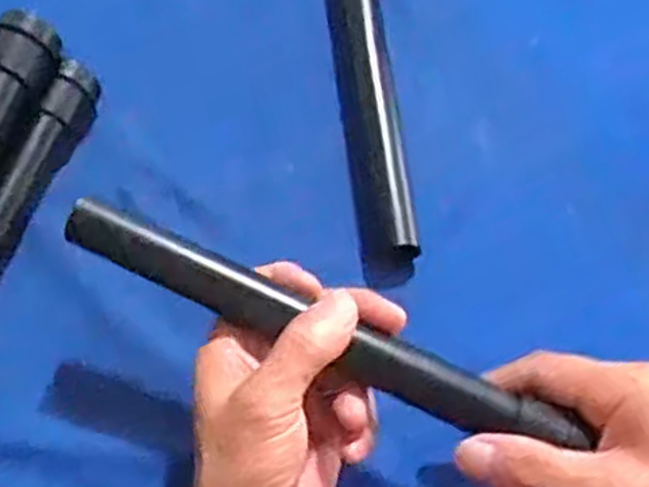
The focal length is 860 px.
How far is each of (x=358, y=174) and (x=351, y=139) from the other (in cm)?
2.2

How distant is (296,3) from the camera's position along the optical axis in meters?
0.542

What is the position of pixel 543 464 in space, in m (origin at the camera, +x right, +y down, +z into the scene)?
(0.087, 0.090, 0.351)

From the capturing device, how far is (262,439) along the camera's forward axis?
1.134 ft

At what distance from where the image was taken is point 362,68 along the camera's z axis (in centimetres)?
50.0

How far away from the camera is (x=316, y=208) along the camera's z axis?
0.489 meters

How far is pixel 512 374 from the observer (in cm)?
38.5

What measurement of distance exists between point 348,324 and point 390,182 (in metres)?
0.126

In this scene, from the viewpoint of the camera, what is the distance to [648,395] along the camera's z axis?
1.166ft

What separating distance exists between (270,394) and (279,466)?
31 mm

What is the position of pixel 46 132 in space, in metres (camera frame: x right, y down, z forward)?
(-0.154, -0.061, 0.467)

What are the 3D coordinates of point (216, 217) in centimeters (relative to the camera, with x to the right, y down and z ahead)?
(-6.3, -1.4, 49.4)

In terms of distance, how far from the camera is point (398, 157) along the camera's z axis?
0.473 m

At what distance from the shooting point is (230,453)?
34.6 cm

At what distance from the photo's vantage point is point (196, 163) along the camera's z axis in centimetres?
50.8

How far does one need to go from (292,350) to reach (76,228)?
0.383ft
